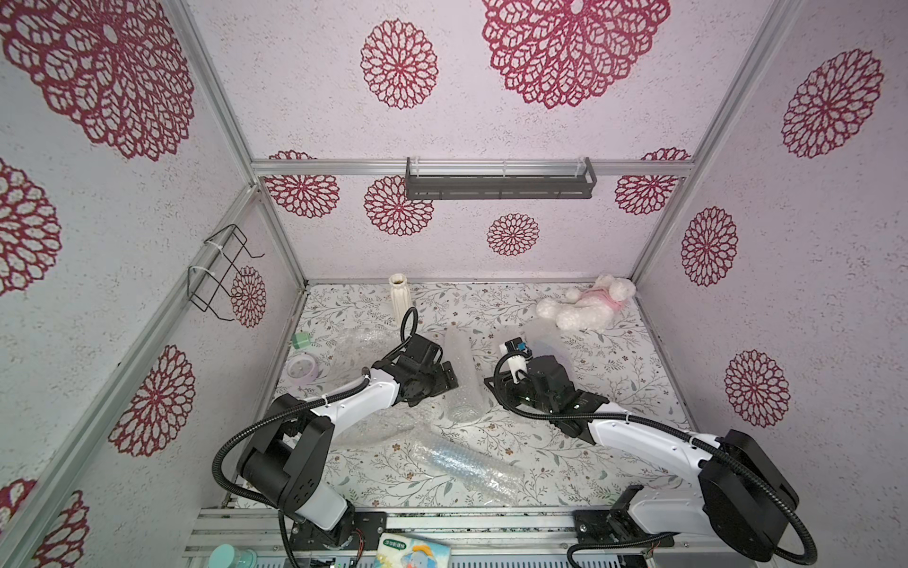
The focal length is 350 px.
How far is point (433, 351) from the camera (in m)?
0.739
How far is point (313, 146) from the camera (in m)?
0.913
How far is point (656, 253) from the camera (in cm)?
115.9
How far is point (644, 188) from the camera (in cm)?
101.9
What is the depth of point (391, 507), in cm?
78.9
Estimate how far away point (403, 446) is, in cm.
87.5
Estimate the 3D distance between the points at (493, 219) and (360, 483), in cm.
82.1
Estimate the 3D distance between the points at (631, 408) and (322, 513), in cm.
78.3
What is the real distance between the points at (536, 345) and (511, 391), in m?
0.318
